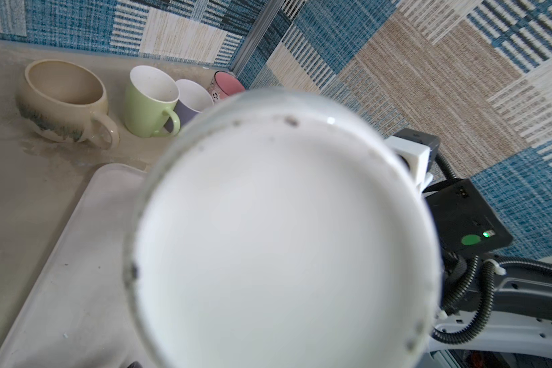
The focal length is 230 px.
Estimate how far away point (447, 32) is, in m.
0.501
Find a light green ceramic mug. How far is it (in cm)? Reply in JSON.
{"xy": [146, 77], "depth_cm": 41.2}
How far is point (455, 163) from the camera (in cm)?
54.4
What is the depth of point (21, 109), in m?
0.294
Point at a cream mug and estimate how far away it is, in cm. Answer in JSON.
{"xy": [66, 122], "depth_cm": 30.4}
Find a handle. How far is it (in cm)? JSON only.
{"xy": [99, 118], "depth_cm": 32.3}
